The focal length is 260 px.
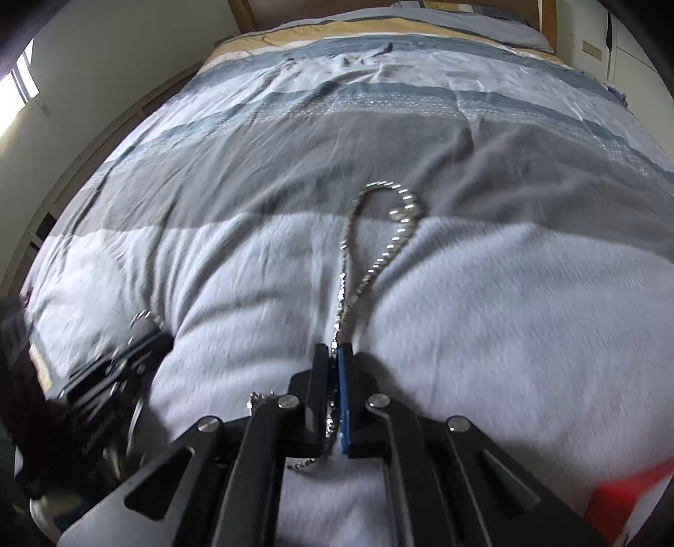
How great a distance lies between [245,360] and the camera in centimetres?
11.8

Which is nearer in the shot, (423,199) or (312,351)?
(312,351)

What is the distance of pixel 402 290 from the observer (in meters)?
0.122

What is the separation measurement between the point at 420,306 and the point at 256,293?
0.085 meters

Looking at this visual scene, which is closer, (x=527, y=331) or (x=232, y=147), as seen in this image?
(x=527, y=331)

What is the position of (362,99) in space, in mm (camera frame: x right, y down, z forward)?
(33, -212, 243)

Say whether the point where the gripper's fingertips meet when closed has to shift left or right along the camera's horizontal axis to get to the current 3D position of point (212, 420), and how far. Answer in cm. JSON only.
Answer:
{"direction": "left", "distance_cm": 4.0}

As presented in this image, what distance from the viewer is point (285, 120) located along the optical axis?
242 millimetres

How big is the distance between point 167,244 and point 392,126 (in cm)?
21.9

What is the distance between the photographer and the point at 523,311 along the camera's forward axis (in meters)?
0.101

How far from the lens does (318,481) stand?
85 millimetres

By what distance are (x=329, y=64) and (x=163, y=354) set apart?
0.549 meters

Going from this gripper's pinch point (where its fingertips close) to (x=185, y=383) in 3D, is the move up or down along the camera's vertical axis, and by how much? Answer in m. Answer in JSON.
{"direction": "down", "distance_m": 0.018}

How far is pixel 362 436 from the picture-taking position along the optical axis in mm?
68

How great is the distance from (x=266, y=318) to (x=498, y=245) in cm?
13.1

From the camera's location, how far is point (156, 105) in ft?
3.378

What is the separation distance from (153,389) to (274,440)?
11.0 cm

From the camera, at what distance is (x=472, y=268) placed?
0.389ft

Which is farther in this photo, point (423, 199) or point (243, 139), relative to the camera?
point (243, 139)

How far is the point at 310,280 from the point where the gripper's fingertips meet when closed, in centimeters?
4.0

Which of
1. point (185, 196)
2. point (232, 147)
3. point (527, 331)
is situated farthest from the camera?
point (232, 147)

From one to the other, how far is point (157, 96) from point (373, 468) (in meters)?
1.905

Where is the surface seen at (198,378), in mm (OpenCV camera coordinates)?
(-72, 51, 117)

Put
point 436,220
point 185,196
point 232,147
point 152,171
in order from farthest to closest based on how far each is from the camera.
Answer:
point 152,171, point 232,147, point 185,196, point 436,220

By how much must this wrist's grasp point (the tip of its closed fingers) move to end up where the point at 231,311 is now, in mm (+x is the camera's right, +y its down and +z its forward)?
(-57, -21, 5)

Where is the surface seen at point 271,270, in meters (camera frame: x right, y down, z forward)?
(-0.034, -0.007, 0.141)

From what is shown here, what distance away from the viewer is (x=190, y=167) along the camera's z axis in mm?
239
